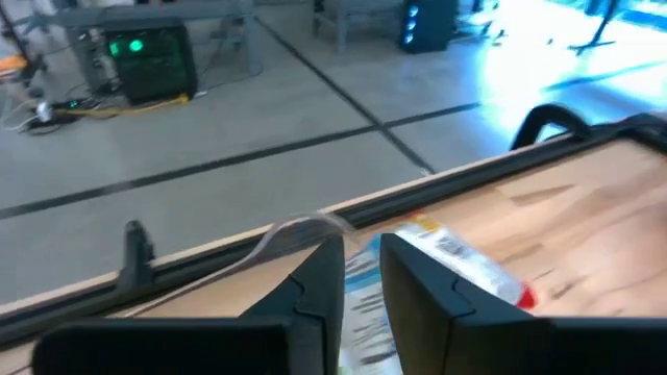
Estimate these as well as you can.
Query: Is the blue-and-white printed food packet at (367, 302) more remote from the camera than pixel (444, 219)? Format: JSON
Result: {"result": false}
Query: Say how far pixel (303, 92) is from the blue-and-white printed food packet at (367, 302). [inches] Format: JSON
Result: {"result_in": 102.9}
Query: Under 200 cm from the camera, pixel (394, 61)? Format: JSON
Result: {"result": false}
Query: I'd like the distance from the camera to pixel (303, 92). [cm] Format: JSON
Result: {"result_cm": 272.4}
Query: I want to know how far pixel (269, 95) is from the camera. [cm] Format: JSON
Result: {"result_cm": 265.0}
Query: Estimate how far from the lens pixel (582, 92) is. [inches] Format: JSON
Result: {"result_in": 113.5}
